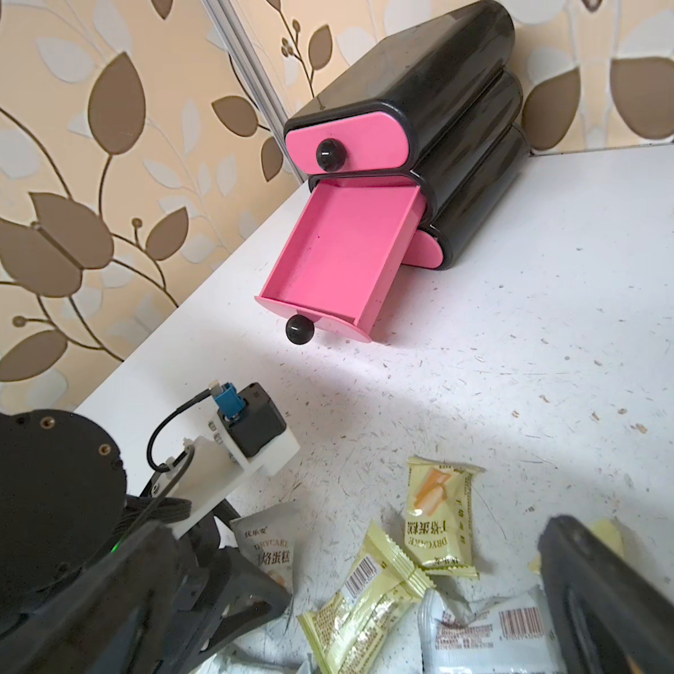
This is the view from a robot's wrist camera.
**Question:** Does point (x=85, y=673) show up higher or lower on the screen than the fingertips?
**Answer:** Point (x=85, y=673) is lower in the picture.

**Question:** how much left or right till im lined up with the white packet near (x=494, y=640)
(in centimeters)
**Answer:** I'd say 7.6 centimeters right.

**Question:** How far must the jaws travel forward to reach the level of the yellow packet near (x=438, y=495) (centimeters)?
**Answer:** Roughly 12.1 centimeters ahead of the tips.

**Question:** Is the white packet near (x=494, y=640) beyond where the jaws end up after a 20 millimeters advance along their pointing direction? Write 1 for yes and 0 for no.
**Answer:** 1

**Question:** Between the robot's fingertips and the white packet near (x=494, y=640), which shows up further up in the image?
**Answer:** The robot's fingertips are further up in the image.

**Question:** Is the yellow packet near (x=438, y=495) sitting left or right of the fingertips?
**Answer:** Right for the yellow packet near (x=438, y=495).

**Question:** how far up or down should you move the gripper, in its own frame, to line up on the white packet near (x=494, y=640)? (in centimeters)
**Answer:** The up/down offset of the white packet near (x=494, y=640) from the tool axis, in the gripper's frame, is 13.8 centimeters down.

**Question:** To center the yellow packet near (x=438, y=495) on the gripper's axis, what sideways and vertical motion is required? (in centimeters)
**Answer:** Move the gripper 5.9 centimeters right and 11.9 centimeters down.

